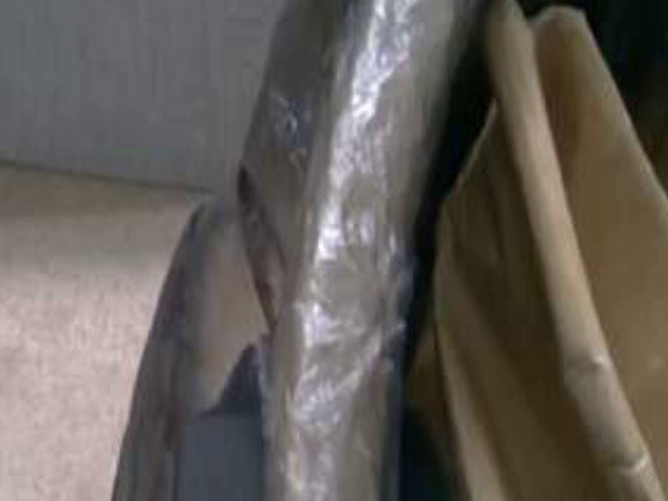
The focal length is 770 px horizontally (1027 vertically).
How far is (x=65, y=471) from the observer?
19.01 inches

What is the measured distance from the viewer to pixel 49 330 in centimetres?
55.9

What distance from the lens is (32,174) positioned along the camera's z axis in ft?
2.180

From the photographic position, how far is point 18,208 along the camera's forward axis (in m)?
0.640

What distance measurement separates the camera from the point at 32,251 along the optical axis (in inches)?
23.92

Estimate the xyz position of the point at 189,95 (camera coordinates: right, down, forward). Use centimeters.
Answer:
(-10.4, -8.3, 56.3)

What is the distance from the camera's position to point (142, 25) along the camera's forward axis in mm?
536

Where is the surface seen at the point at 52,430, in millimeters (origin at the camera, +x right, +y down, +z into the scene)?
(-190, 91, 501)

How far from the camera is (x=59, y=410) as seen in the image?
1.684 ft

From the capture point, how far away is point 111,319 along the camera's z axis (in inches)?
22.55

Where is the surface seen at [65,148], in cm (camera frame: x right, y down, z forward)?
(-21.5, -6.1, 61.1)

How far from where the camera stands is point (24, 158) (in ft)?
2.072
